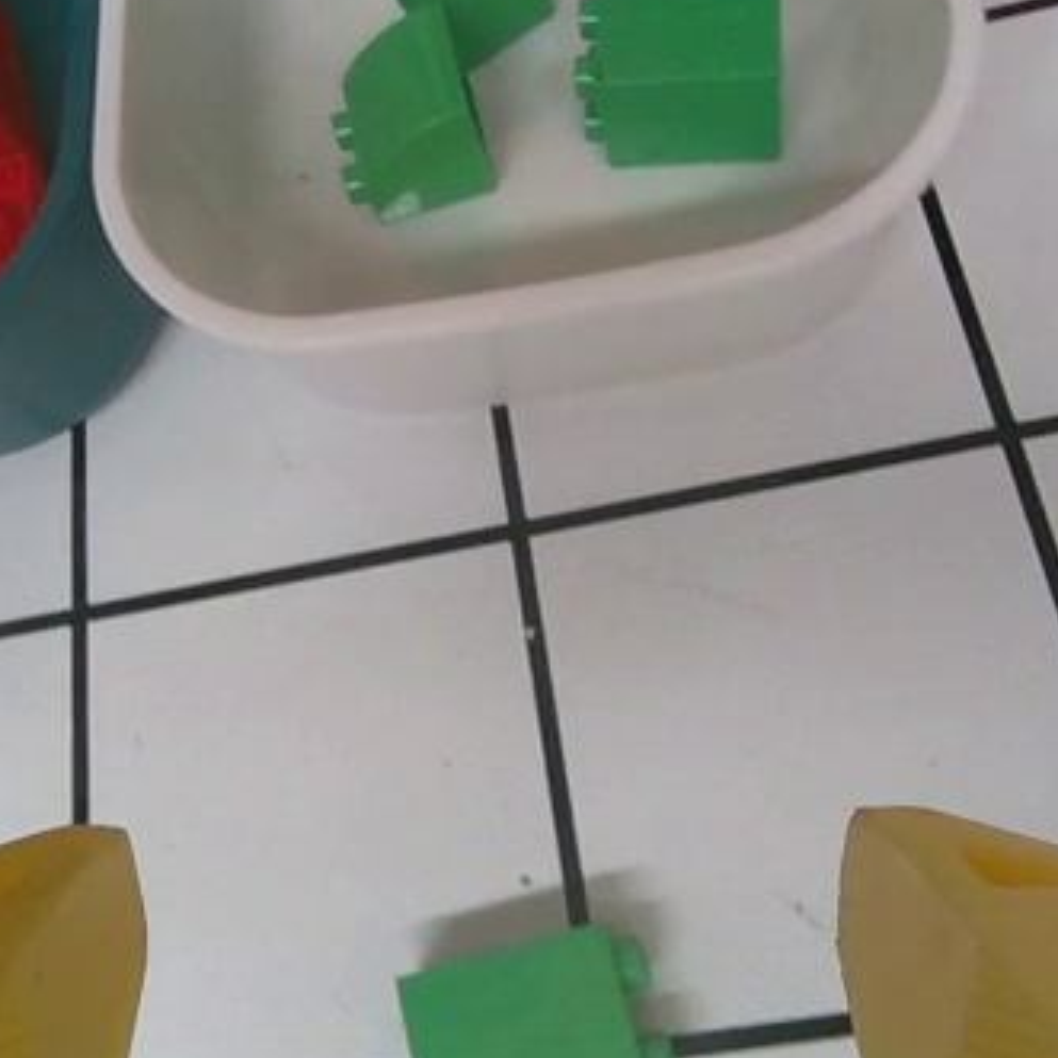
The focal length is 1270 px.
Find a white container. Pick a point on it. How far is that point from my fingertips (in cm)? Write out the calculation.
Where the fingertips would meet: pixel (484, 888), depth: about 9.3 cm
White container: pixel (660, 289), depth: about 20.6 cm
Ahead = object depth - fingertip depth = 20.6 - 9.3 = 11.3 cm
Right of the fingertips: about 3.1 cm
Down from the fingertips: about -5.6 cm
Total distance = sqrt(ahead^2 + right^2 + down^2) = sqrt(11.3^2 + 3.1^2 + (-5.6)^2) = 13.0 cm
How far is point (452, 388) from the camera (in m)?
0.253
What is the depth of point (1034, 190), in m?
0.268
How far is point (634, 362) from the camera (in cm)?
24.5
